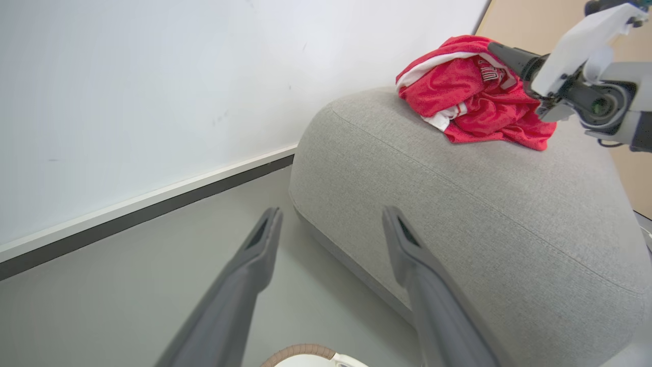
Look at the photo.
[INFO] depth reading for the seat at pixel (458, 214): 32.2cm.
[INFO] the clothing at pixel (473, 96) camera depth: 36.6cm.
[INFO] the white wall at pixel (153, 92) camera distance: 42.0cm.
[INFO] the spot at pixel (400, 136) depth estimate: 37.5cm.
[INFO] the spot at pixel (474, 278) distance from viewpoint: 32.1cm.
[INFO] the clothing at pixel (473, 96) distance from the spot at pixel (371, 159): 17.8cm.
